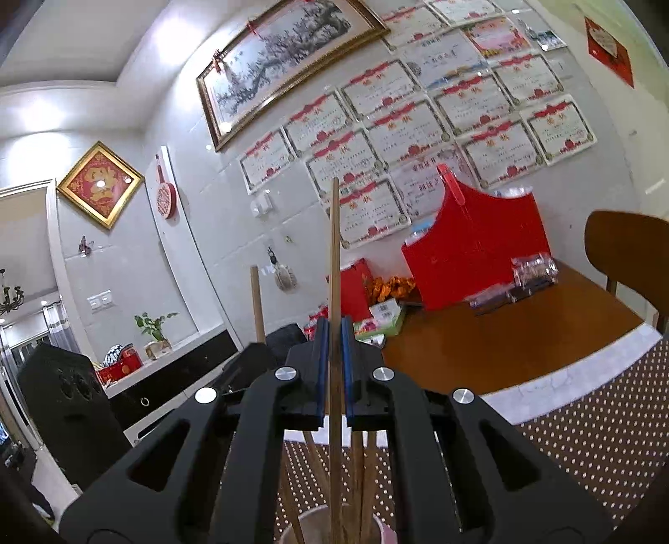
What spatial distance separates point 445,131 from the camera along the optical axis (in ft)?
2.415

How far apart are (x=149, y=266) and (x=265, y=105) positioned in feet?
3.892

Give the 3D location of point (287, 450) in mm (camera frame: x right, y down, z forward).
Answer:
(-83, 329, 346)

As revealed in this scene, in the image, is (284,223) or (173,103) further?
(173,103)

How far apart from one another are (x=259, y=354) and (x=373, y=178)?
2.713ft

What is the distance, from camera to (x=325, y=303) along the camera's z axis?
1068 millimetres

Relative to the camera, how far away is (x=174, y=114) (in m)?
1.231

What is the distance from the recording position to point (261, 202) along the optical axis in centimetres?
108.7

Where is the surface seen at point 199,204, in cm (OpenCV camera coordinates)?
(-75.6, -29.8, 126.4)

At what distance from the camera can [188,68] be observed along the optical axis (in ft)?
3.678

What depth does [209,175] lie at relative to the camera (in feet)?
3.907

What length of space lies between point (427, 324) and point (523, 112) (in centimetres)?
77.8

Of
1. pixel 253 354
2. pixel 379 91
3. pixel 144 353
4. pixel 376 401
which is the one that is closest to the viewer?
pixel 376 401

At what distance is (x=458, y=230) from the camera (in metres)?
0.609

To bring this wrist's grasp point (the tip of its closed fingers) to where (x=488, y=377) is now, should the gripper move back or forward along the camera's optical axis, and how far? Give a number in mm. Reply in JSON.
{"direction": "forward", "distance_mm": 194}

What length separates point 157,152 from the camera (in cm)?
129.9

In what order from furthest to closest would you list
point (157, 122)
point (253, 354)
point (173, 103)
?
point (157, 122)
point (173, 103)
point (253, 354)

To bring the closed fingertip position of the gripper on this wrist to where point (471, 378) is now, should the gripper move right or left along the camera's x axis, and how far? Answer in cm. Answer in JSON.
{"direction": "right", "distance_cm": 21.9}

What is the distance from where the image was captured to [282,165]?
3.304 feet

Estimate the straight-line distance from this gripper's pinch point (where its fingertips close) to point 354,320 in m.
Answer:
0.747

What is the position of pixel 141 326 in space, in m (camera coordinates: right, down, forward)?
(-1.007, 0.352, 1.019)

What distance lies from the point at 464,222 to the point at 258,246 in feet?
2.890

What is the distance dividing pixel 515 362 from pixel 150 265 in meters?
1.787

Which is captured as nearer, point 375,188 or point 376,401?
point 376,401

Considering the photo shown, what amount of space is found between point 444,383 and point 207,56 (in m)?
1.846

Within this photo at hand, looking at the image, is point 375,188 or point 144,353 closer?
point 375,188

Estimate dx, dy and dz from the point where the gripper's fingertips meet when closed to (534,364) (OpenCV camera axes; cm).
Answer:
(29.7, 12.3, 14.9)
